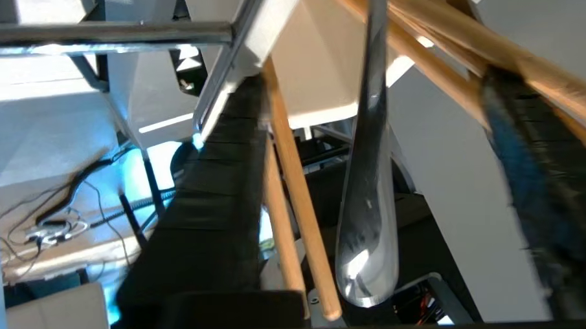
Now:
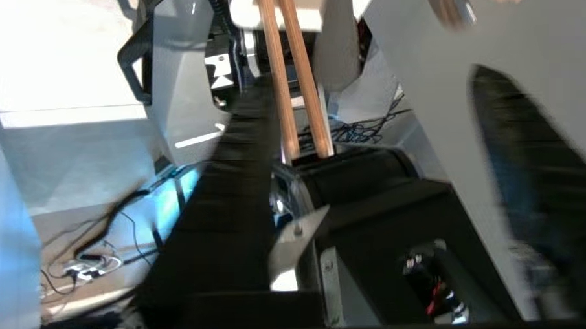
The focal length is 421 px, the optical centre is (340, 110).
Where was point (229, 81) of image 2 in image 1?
[196, 63]
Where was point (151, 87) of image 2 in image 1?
[107, 74]
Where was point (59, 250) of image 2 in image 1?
[19, 218]
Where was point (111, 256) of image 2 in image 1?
[77, 220]
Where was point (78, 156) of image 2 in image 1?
[30, 130]
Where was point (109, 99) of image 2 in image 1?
[57, 73]
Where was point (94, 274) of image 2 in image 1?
[60, 238]
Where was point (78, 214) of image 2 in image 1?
[36, 185]
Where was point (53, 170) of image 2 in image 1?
[2, 145]
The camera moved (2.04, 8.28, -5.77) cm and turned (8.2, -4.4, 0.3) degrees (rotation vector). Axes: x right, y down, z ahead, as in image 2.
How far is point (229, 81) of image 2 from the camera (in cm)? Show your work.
Match in image 1: (196, 63)
Lens distortion: small
Without the rotation = (196, 63) rotated by (-8.2, 4.4, -0.3) degrees = (232, 125)
Parallax in y = 125 - 81 = 44 px
Pixels from centre = 125 - 110 = 15 px
Depth = (focal length · move down - pixels from centre · move ahead) / parallax = (421 · 8.28 - 15 · (-5.77)) / 44 = (3485.88 - (-86.55)) / 44 = 3572.43 / 44 = 81.2 cm
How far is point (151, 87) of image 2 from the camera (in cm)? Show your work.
Match in image 1: (107, 74)
Lens distortion: small
Without the rotation = (107, 74) rotated by (-8.2, 4.4, -0.3) degrees = (148, 136)
Parallax in y = 136 - 87 = 49 px
Pixels from centre = 136 - 110 = 26 px
Depth = (focal length · move down - pixels from centre · move ahead) / parallax = (421 · 8.28 - 26 · (-5.77)) / 49 = (3485.88 - (-150.02)) / 49 = 3635.9 / 49 = 74.2 cm
